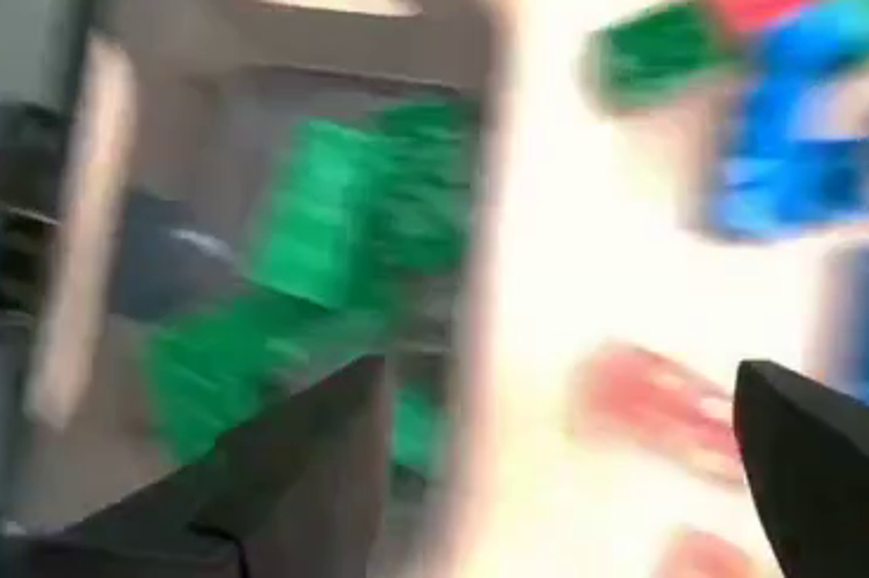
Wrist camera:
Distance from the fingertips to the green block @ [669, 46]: 23.4 cm.
